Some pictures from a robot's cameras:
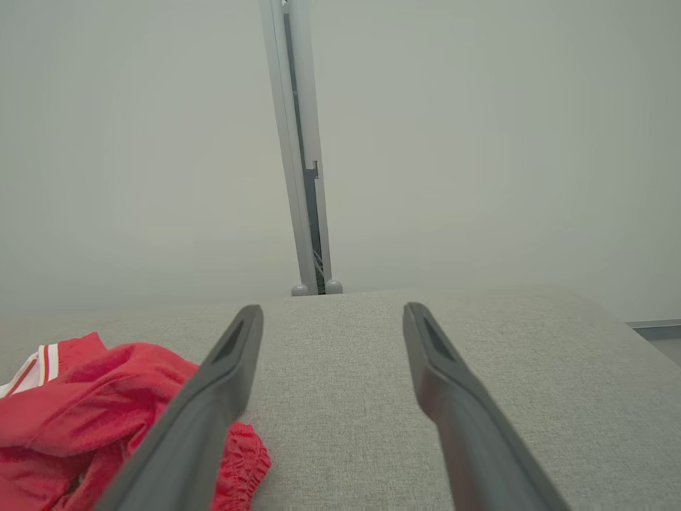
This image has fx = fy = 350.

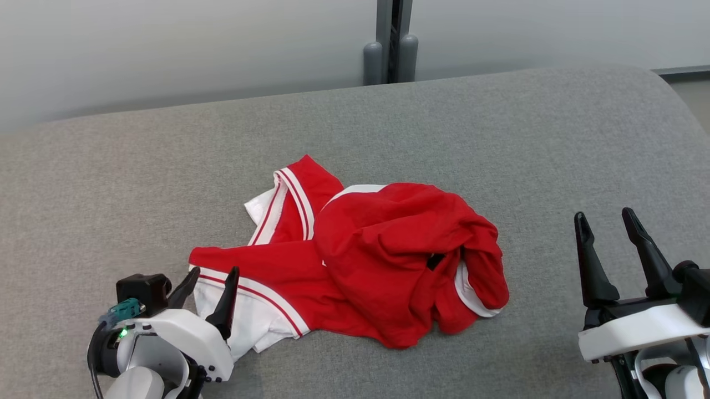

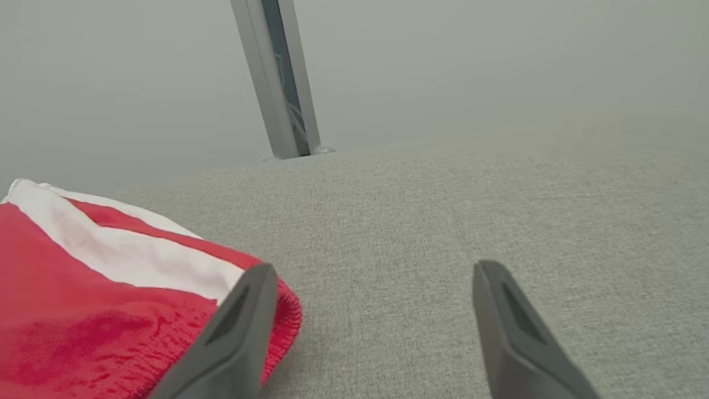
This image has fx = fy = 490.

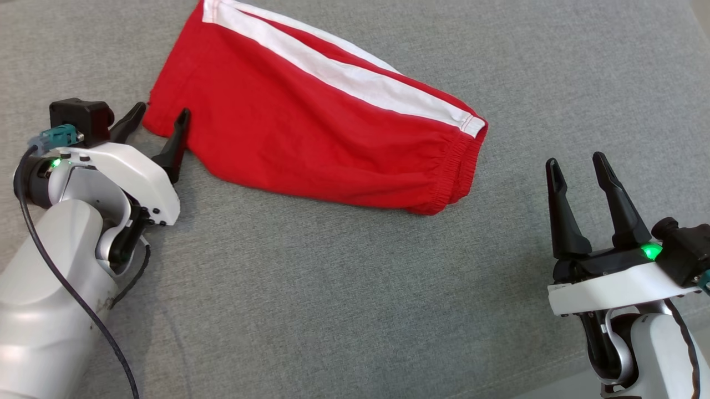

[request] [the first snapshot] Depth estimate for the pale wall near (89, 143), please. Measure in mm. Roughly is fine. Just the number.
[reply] 650
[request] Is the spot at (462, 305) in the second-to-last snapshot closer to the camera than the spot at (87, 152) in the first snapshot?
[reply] yes
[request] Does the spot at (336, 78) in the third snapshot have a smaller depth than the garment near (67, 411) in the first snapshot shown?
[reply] no
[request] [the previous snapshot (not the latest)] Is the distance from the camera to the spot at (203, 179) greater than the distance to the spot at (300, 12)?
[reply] no
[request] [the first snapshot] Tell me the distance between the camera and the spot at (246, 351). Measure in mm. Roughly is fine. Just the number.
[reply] 84
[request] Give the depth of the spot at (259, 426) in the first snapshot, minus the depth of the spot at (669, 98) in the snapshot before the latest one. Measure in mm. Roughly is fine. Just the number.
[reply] -427
